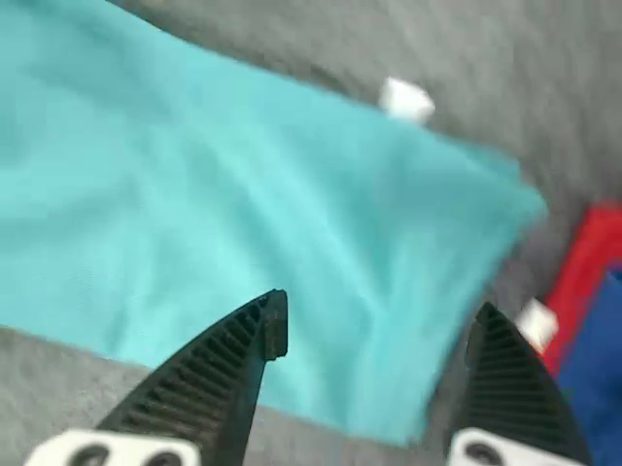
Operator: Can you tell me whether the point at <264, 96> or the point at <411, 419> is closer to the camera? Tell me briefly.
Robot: The point at <264, 96> is the nearer one.
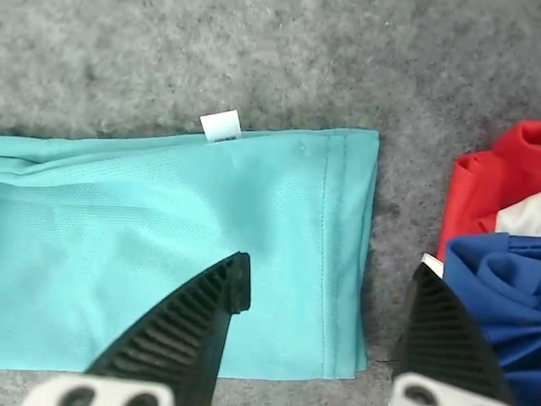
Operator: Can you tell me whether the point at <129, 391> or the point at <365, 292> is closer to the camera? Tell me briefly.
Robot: The point at <129, 391> is the nearer one.
